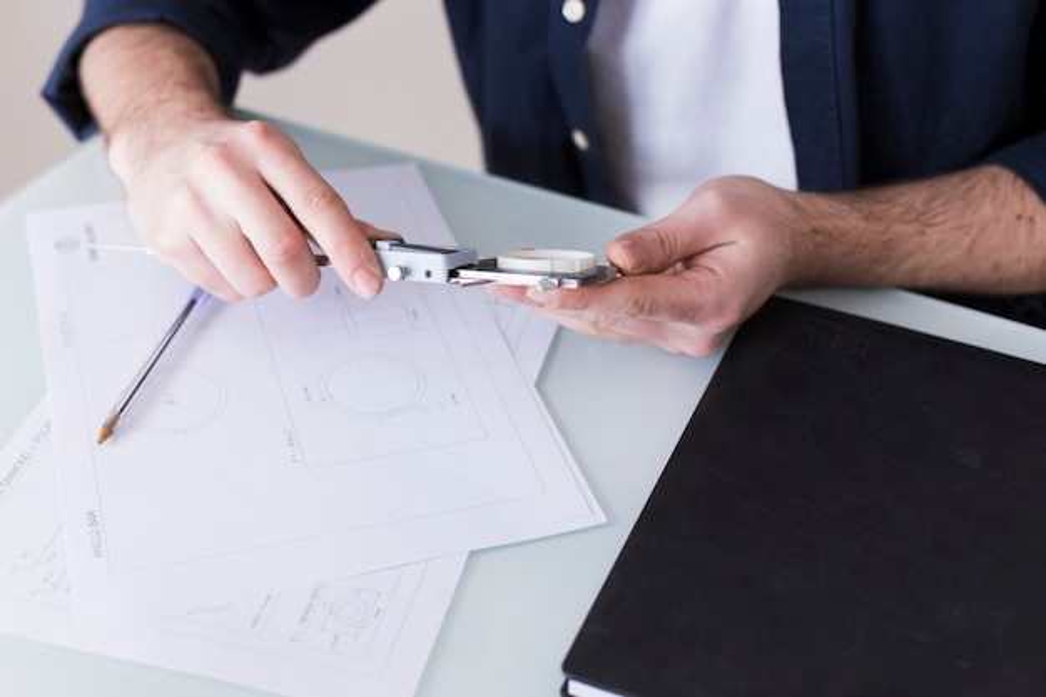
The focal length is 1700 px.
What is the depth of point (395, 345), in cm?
77.9
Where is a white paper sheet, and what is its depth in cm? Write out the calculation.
Location: (284, 423)
Edge pixels: (49, 398), (560, 443)
Size in the image = √((560 − 49)² + (443 − 398)²) = 513 px
Physical size ≈ 22.0 cm
Distance from the camera = focal length × physical size ÷ size in the image = 1700 × 22.0 ÷ 513 = 72.9 cm
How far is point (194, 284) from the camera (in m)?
0.807
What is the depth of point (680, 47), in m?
0.929
